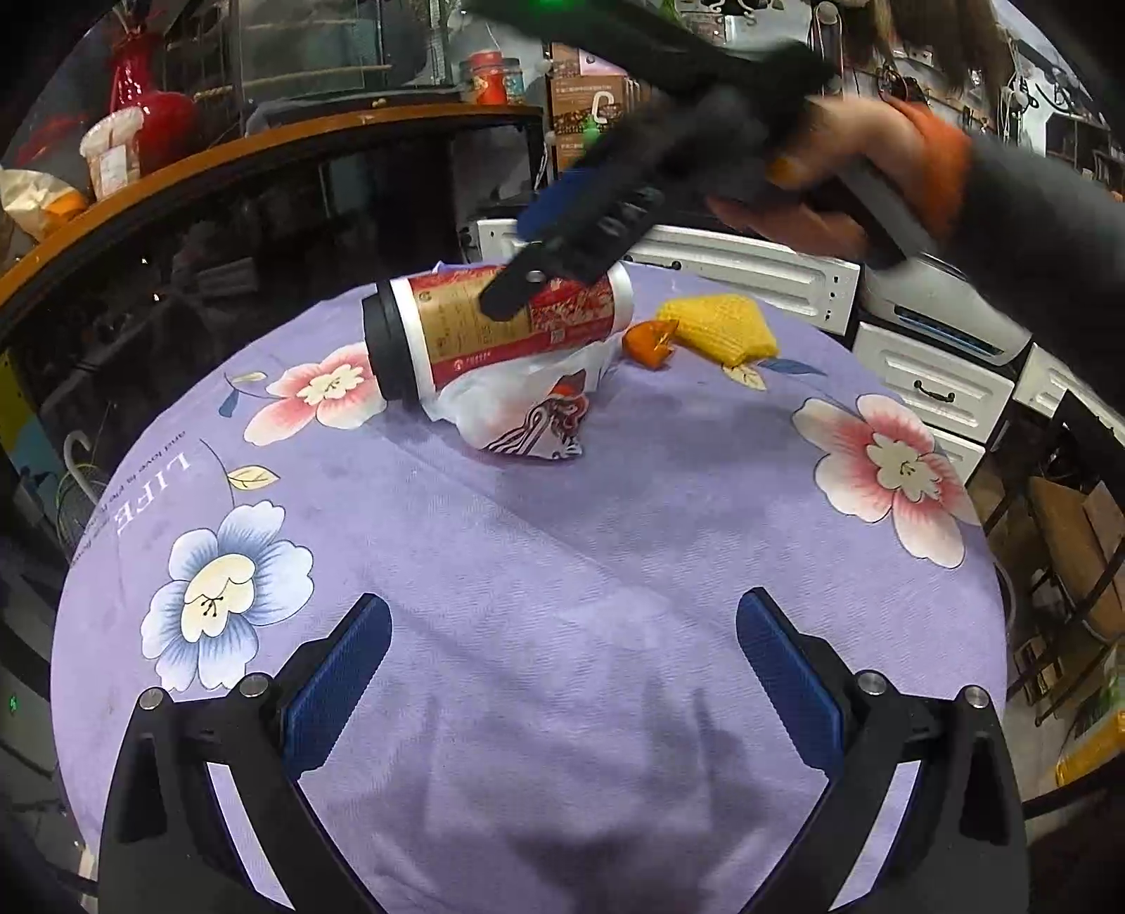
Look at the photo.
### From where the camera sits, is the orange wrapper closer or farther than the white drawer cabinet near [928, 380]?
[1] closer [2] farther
1

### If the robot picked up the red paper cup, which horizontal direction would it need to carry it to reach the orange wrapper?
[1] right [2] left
1

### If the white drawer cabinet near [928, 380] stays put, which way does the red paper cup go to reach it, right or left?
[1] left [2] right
2

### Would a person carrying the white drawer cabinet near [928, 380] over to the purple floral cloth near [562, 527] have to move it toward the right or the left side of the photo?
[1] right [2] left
2

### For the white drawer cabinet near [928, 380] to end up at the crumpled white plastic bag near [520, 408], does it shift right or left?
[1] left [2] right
1

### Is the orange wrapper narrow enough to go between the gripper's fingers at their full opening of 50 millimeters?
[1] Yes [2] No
1

